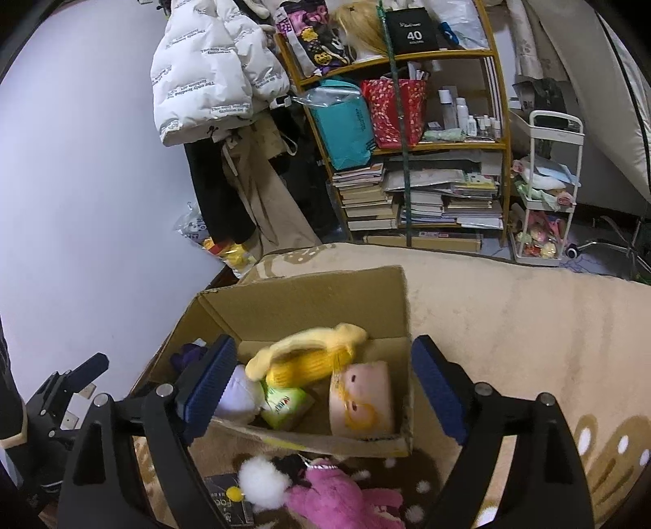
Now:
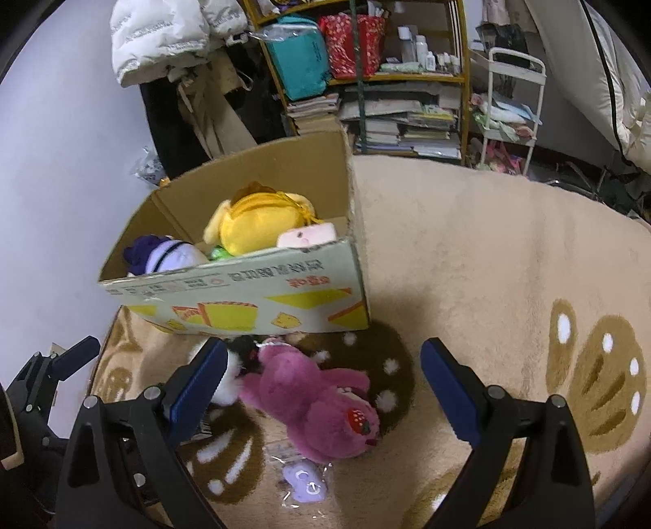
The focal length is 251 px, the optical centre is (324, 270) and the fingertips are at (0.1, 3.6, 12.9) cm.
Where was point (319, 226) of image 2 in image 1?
[372, 370]
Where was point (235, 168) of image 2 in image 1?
[287, 292]
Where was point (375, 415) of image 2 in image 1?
[403, 527]
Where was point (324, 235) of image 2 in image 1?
[378, 386]
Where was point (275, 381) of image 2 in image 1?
[322, 503]
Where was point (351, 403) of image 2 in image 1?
[385, 523]
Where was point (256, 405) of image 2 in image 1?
[300, 512]
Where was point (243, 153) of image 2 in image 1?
[296, 274]
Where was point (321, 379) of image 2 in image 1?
[361, 502]
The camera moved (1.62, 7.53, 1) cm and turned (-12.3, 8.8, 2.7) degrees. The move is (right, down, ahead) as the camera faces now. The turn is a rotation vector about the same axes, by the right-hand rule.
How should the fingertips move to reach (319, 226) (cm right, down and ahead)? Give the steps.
Same point in image 1: (372, 370)
Lens distortion: too large to triangulate
Depth by eye ~ 20.5 cm
Right of the camera = (x - centre x) * depth / focal length = (319 - 324) * 20.5 / 251 = -0.4 cm
Down from the camera = (y - centre y) * depth / focal length = (226 - 270) * 20.5 / 251 = -3.6 cm
From the fingertips = (right, down, depth) - fingertips = (-0.4, -3.6, 20.5) - (0.1, 3.6, 12.9) = (-0.5, -7.2, 7.6) cm
Between the fingers? no
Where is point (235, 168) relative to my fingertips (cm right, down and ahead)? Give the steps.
Same point in image 1: (287, 292)
Lens distortion: too large to triangulate
Depth by eye ~ 23.2 cm
Right of the camera ~ -9.1 cm
Down from the camera ~ -10.5 cm
From the fingertips = (right, down, depth) - fingertips = (-9.1, -10.5, 23.2) - (0.1, 3.6, 12.9) = (-9.2, -14.1, 10.3) cm
Between the fingers? no
